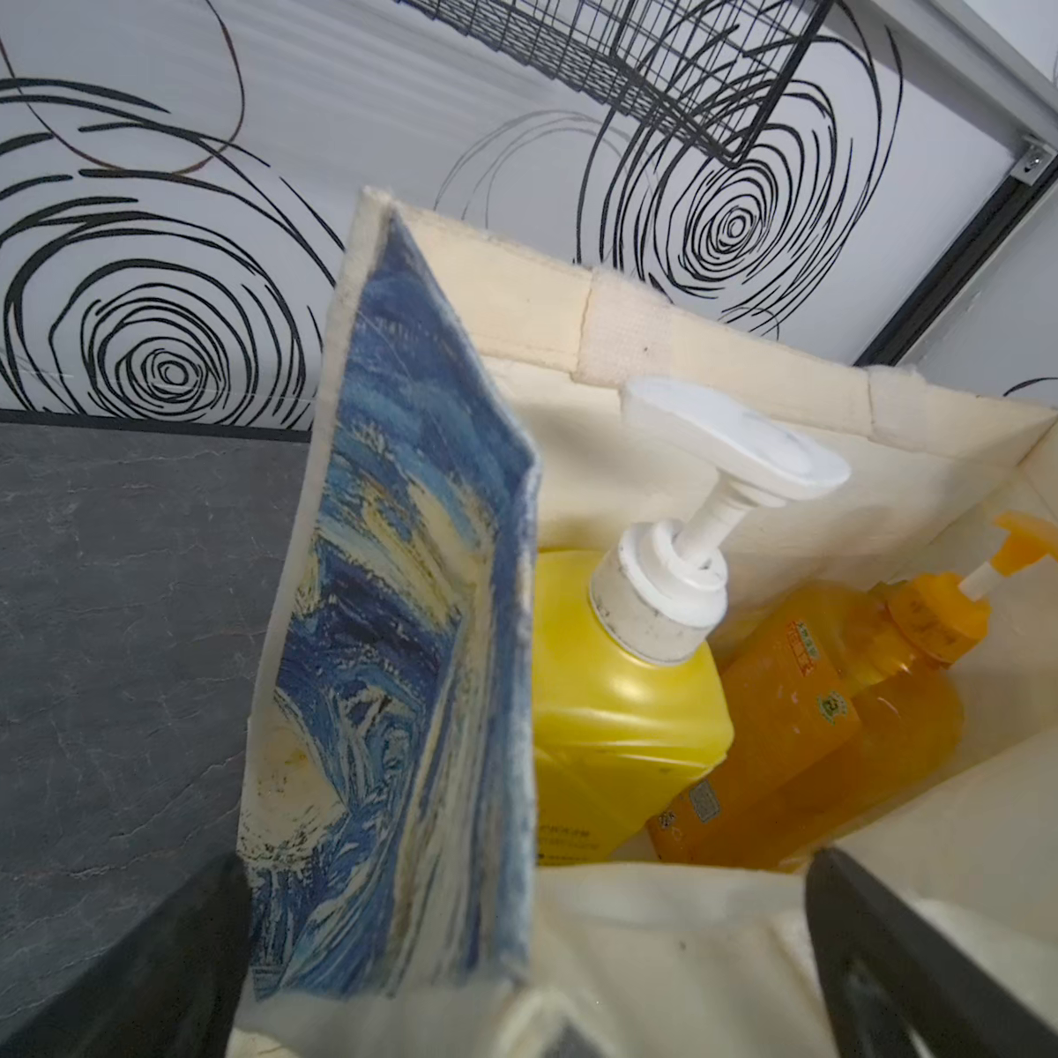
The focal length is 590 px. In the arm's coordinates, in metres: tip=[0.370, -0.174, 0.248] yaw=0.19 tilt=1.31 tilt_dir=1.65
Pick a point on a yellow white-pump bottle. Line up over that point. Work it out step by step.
Yellow white-pump bottle: at (619, 716)
Going straight down, the gripper lands: below the image
Offset right in the image ≈ 0.039 m
Offset up in the image ≈ 0.051 m
Image right, in the arm's axes = (cos(yaw), sin(yaw)) = (cos(0.19), sin(0.19)) = (0.982, 0.189)
Image up, in the arm's axes = (-sin(yaw), cos(yaw)) = (-0.189, 0.982)
Move = offset right × image right + offset up × image up = 0.039 × (0.982, 0.189) + 0.051 × (-0.189, 0.982) = (0.029, 0.057) m
Goal = tip + move = (0.370, -0.174) + (0.029, 0.057) = (0.399, -0.117) m
Length of the move = √(0.029² + 0.057²) = 0.064 m
Lined up before the move (within 0.02 m)? 0.064 ≥ 0.02, so no
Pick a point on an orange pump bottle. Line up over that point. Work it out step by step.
Orange pump bottle: at (850, 723)
Going straight down, the gripper lands: below the image
Offset right in the image ≈ 0.186 m
Offset up in the image ≈ 0.106 m
Image right, in the arm's axes = (cos(yaw), sin(yaw)) = (cos(0.19), sin(0.19)) = (0.982, 0.189)
Image up, in the arm's axes = (-sin(yaw), cos(yaw)) = (-0.189, 0.982)
Move = offset right × image right + offset up × image up = 0.186 × (0.982, 0.189) + 0.106 × (-0.189, 0.982) = (0.163, 0.139) m
Goal = tip + move = (0.370, -0.174) + (0.163, 0.139) = (0.533, -0.035) m
Length of the move = √(0.163² + 0.139²) = 0.214 m
Lined up before the move (within 0.02 m)? 0.214 ≥ 0.02, so no
